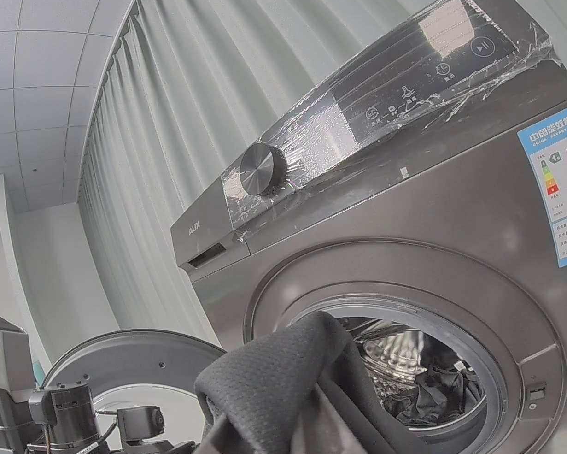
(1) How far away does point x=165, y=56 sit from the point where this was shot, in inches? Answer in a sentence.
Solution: Measured from the camera, point x=165, y=56 is 45.4 inches away.
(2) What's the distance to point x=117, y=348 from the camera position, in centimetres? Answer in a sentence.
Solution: Seen from the camera, point x=117, y=348 lies at a depth of 29.0 centimetres.
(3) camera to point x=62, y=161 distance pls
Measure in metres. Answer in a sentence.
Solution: Point x=62, y=161 is at a depth of 2.397 metres.
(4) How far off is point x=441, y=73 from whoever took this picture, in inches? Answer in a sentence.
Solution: The camera sees point x=441, y=73 at a depth of 5.7 inches.
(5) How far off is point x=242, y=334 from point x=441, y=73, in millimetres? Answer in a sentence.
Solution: distance from point x=441, y=73 to point x=242, y=334 is roughly 428 millimetres
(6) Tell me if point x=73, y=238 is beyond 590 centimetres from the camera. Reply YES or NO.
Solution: NO
